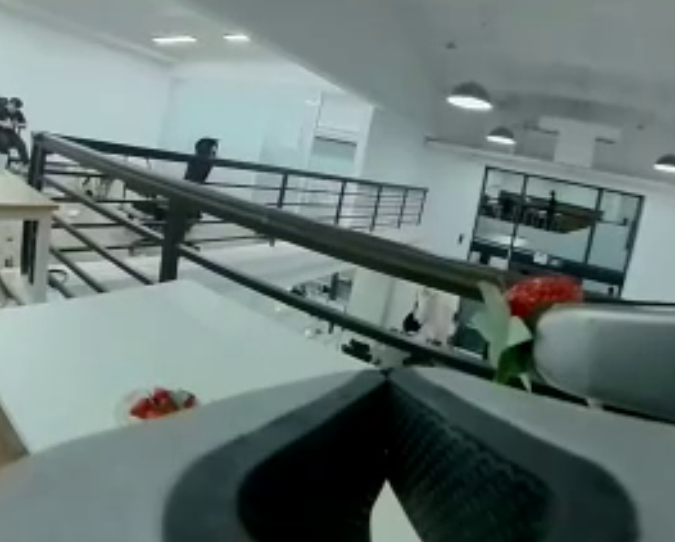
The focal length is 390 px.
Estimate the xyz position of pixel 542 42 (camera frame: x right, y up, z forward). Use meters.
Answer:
(2.882, 3.122, 4.312)

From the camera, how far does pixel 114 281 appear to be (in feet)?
8.955

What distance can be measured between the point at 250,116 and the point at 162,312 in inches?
254.82

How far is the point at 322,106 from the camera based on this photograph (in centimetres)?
621.3

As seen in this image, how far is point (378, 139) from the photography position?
6271 mm

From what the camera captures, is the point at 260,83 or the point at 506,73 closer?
the point at 506,73

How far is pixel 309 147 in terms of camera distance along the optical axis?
6265 mm

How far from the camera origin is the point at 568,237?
7451 mm

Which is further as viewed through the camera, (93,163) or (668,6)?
(668,6)

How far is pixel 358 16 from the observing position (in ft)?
13.153

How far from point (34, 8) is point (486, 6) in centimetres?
694.8

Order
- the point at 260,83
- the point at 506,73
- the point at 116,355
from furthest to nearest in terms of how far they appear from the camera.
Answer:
the point at 260,83 > the point at 506,73 > the point at 116,355

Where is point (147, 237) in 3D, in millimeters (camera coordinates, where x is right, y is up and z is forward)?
(-750, 110, 1474)

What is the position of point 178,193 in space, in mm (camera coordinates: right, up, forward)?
(-561, 253, 1305)

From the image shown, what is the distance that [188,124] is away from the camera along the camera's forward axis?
22.492 feet

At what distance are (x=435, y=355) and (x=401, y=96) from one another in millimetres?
5891

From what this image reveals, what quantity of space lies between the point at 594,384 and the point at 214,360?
2.582 feet

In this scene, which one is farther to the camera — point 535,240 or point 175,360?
point 535,240

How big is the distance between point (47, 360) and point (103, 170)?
1235 millimetres

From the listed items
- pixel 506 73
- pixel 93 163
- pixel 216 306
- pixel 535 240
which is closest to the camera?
pixel 216 306

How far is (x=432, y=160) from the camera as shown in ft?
27.204

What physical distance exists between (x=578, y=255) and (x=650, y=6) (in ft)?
18.343

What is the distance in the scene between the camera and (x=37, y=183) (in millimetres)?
2030
